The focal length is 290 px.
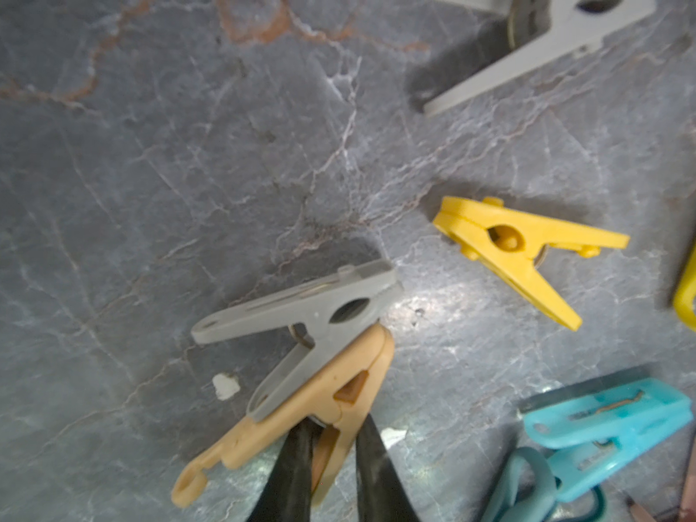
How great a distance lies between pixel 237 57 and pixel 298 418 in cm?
8.1

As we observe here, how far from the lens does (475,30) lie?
73 millimetres

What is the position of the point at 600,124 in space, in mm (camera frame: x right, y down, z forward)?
(70, -36, 86)

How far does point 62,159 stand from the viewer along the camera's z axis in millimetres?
62

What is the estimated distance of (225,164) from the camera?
2.72 inches

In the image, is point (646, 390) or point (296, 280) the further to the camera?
point (646, 390)

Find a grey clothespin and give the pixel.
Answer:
(310, 312)

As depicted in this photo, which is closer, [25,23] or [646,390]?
[25,23]

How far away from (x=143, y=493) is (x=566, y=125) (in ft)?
0.529

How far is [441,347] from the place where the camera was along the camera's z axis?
0.311ft

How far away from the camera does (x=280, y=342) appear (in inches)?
3.31

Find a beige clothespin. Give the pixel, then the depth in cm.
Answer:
(310,403), 7.1 cm

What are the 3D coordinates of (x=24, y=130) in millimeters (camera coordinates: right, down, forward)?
(-72, -27, 59)

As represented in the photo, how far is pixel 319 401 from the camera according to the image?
0.072 m

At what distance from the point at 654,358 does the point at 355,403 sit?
0.382 ft

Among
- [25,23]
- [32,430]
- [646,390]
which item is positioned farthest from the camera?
[646,390]

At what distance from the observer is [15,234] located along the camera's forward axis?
2.51 inches

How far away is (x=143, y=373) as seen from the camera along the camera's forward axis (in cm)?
7.8
